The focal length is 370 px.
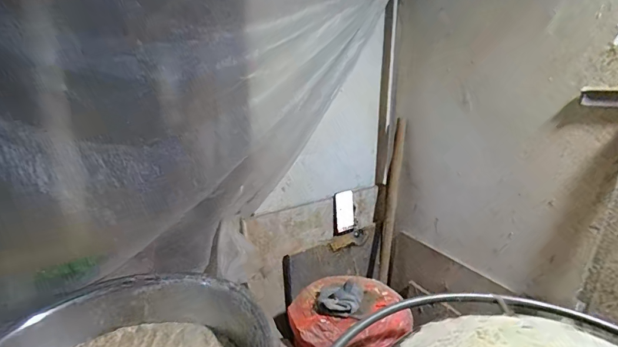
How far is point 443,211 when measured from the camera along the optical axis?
1.258 metres

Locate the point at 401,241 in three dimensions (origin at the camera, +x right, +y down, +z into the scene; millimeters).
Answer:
(358, 263, 1425)

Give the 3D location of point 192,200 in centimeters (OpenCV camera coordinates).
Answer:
(-32.1, 7.4, 101.6)

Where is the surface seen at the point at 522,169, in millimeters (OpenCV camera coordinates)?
(600, -12, 1036)

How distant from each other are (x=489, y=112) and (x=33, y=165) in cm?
118.9

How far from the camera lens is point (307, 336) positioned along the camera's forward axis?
0.925 metres

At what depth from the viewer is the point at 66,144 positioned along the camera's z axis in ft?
2.636

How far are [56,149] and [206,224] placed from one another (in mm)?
413

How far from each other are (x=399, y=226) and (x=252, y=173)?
25.48 inches

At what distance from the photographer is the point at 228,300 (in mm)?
914

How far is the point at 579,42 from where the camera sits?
34.32 inches

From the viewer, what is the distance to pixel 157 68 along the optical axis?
2.793 feet

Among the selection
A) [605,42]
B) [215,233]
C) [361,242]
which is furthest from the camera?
[361,242]

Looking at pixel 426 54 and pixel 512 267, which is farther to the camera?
pixel 426 54

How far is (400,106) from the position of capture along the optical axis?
1.319m

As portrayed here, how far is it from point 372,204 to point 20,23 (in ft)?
3.779

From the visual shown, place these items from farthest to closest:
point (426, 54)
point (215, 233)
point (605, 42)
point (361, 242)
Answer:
1. point (361, 242)
2. point (426, 54)
3. point (215, 233)
4. point (605, 42)

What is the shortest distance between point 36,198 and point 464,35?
1.220m

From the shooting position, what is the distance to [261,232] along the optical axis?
1.174 metres

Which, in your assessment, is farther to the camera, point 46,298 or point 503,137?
point 503,137

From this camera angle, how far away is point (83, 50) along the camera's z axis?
0.766 m

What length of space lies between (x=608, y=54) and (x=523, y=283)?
631 millimetres

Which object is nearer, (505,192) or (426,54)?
(505,192)
